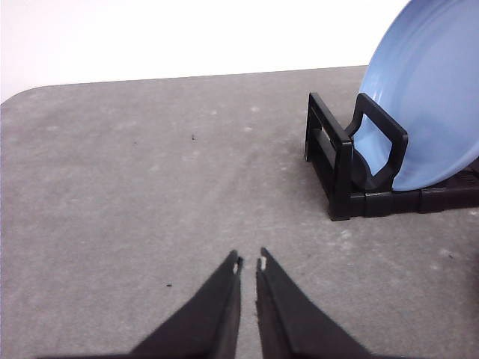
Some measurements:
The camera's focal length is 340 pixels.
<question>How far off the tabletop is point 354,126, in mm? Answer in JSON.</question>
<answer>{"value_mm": 43}</answer>
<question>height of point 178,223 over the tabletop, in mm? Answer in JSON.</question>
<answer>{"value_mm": 0}</answer>
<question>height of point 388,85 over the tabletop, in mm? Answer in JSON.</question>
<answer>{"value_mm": 76}</answer>
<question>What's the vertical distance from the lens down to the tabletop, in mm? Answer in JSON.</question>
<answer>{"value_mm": 205}</answer>
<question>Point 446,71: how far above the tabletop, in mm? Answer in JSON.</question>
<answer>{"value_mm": 109}</answer>
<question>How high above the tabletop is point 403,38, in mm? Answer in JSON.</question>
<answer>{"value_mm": 124}</answer>
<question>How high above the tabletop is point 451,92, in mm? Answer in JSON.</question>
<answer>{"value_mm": 97}</answer>
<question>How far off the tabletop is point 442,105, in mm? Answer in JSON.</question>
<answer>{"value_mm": 85}</answer>
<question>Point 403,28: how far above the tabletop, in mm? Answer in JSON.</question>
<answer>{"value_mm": 133}</answer>
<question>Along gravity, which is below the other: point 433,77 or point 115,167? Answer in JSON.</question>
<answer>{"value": "point 115,167"}</answer>
